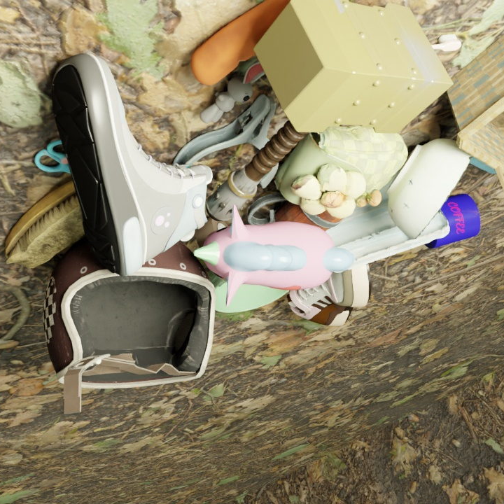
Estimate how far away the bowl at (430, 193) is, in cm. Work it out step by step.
Edges: (453, 140), (397, 226)
Actual span across the view ≈ 14.6 cm
Span in pixels = √((453 − 397)² + (226 − 140)²) = 103 px
Focal length ≈ 640 px
Distance = focal length × actual span / span in pixels = 640 × 14.6 / 103 = 90.7 cm
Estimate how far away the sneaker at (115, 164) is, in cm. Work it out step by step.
Edges: (53, 73), (203, 225)
Actual span across the view ≈ 23.3 cm
Span in pixels = √((203 − 53)² + (225 − 73)²) = 214 px
Distance = focal length × actual span / span in pixels = 640 × 23.3 / 214 = 69.7 cm
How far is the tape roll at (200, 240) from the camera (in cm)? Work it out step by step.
Edges: (223, 223), (212, 282)
Actual span across the view ≈ 8.8 cm
Span in pixels = √((223 − 212)² + (282 − 223)²) = 60 px
Distance = focal length × actual span / span in pixels = 640 × 8.8 / 60 = 93.9 cm
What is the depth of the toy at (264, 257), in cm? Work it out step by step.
Edges: (194, 255), (353, 256)
Actual span across the view ≈ 20.7 cm
Span in pixels = √((353 − 194)² + (256 − 255)²) = 159 px
Distance = focal length × actual span / span in pixels = 640 × 20.7 / 159 = 83.3 cm
